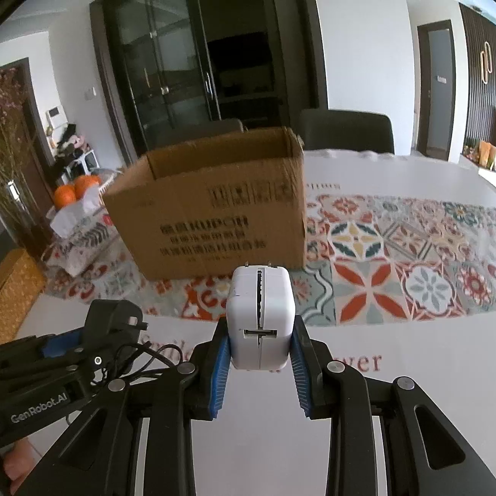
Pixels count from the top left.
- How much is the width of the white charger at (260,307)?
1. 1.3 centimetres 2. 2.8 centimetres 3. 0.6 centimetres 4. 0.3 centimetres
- 2.
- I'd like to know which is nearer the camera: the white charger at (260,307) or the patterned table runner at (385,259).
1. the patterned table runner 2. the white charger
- 2.
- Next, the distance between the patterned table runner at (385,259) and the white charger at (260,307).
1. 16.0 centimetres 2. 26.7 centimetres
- 2.
